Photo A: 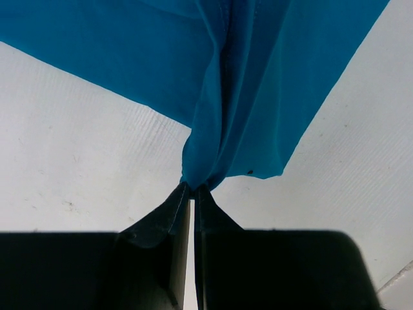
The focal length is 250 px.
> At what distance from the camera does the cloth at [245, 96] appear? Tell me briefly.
Roughly 21.1 cm.
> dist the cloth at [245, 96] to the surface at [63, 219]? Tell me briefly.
Just about 25.5 cm.
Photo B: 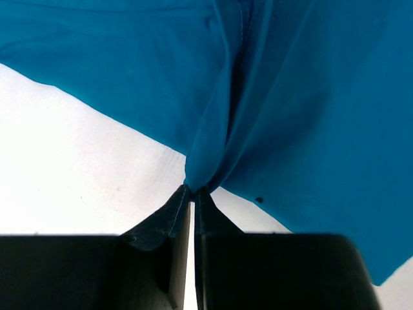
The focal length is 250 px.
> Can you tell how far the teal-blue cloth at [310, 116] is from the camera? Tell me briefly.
Maybe 15.7 cm.
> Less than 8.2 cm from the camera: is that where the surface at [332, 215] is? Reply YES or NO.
NO
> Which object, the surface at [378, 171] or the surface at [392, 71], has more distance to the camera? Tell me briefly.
The surface at [378, 171].
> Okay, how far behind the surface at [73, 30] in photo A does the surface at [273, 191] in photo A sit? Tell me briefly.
6.6 cm more distance.
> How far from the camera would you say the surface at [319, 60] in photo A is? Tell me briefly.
Approximately 21.9 cm.
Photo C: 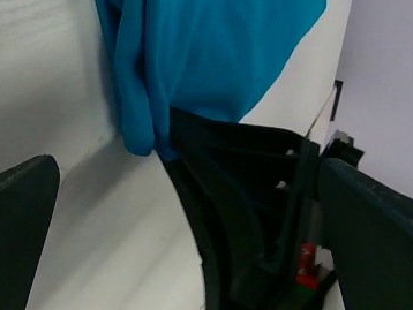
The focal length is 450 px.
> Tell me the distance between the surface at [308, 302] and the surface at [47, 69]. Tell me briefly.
12.6 cm or so.
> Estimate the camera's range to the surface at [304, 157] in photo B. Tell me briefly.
Roughly 16.7 cm.
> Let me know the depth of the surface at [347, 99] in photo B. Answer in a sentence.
I'd estimate 15.0 cm.
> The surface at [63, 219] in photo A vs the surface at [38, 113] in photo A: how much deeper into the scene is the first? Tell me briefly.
By about 5.1 cm.
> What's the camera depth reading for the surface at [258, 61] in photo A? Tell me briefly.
Depth: 20.5 cm.
